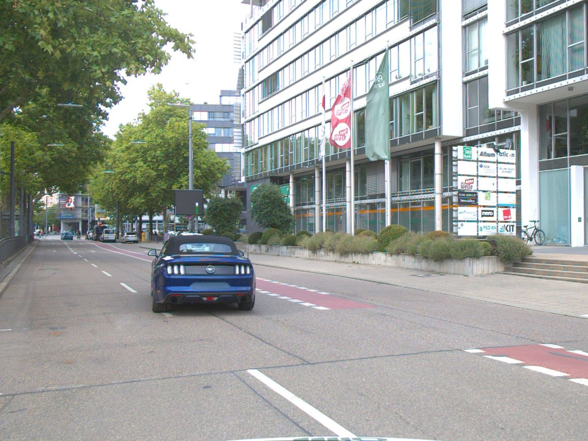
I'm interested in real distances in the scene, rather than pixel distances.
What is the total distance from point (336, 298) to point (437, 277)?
640cm

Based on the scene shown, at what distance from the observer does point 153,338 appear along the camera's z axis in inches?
342

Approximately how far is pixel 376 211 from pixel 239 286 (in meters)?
34.6

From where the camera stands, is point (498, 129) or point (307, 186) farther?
point (307, 186)

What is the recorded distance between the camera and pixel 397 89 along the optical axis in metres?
38.0

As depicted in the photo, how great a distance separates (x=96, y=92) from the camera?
1451 cm

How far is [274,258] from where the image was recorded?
112 feet

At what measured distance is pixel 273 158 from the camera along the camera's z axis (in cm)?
5802

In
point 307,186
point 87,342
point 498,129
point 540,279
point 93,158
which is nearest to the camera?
point 87,342

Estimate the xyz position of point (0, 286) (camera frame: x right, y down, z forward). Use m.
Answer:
(-8.28, 1.78, 16.99)

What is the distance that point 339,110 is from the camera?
30048 mm

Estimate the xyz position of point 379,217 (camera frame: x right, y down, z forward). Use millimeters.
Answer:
(6630, -216, 45618)

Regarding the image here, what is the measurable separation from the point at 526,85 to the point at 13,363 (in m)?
25.9

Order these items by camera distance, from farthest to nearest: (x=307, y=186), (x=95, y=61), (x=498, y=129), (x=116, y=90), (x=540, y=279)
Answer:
(x=307, y=186)
(x=498, y=129)
(x=540, y=279)
(x=116, y=90)
(x=95, y=61)

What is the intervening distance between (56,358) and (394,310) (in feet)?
22.0

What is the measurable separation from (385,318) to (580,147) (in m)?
24.6

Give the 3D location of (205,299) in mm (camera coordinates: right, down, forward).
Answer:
(-1493, 1272, 10062)

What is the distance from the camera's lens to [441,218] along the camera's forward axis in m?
34.6

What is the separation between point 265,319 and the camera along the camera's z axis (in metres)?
10.4

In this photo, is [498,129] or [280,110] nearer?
[498,129]

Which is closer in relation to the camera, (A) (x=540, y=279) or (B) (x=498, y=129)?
(A) (x=540, y=279)

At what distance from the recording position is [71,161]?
194 ft

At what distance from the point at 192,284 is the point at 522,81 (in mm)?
23070
